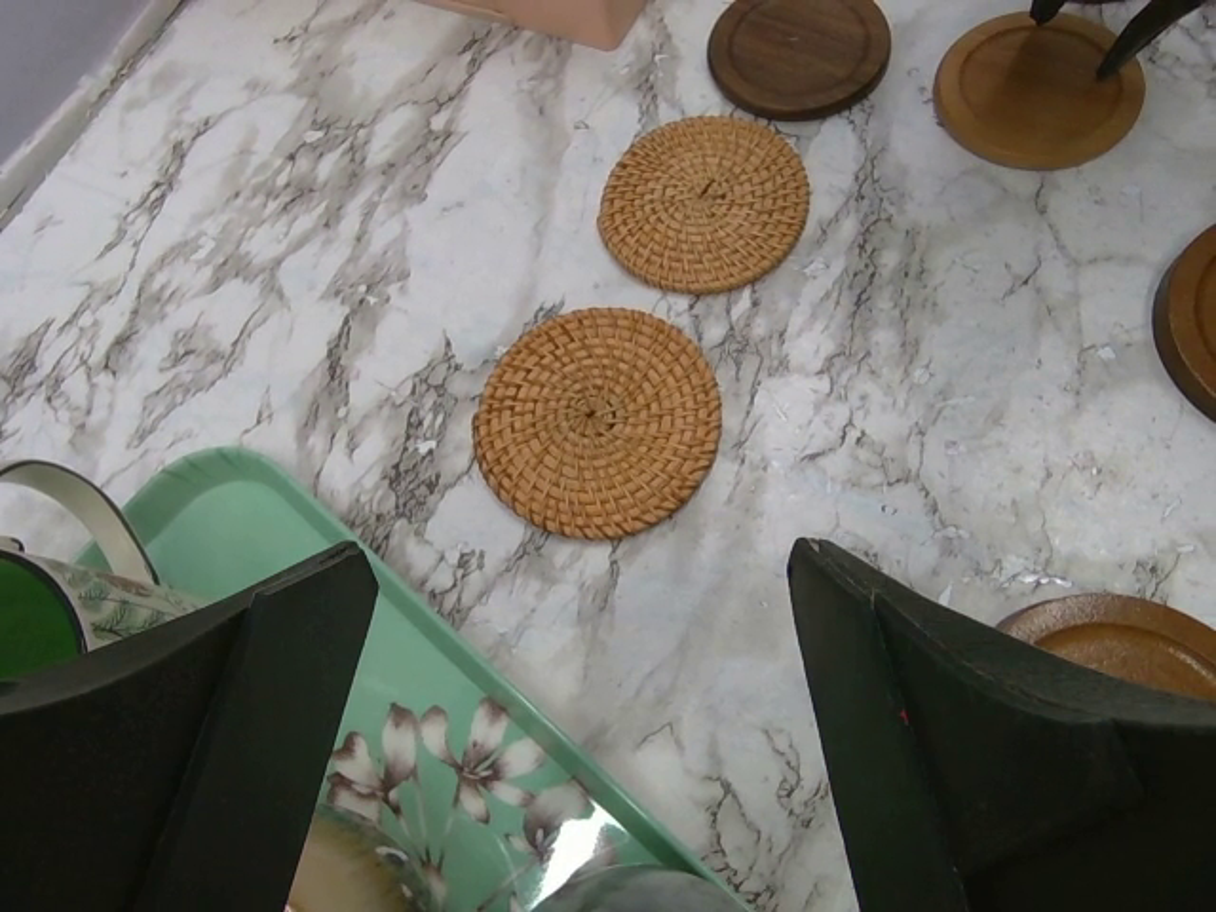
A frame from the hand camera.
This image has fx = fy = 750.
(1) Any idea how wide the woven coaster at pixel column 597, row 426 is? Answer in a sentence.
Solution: The woven coaster at pixel column 597, row 426 measures 0.106 meters across.
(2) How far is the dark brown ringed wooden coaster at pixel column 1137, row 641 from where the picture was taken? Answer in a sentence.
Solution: Relative to the camera, the dark brown ringed wooden coaster at pixel column 1137, row 641 sits at a depth of 0.258 meters.
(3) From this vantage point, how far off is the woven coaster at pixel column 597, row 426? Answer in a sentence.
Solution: The woven coaster at pixel column 597, row 426 lies at roughly 0.319 meters from the camera.
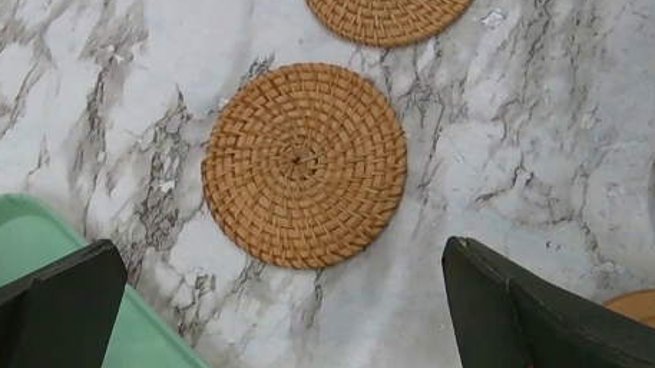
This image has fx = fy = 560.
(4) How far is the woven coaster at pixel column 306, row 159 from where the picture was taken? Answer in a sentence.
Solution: Relative to the camera, the woven coaster at pixel column 306, row 159 sits at a depth of 0.286 meters.
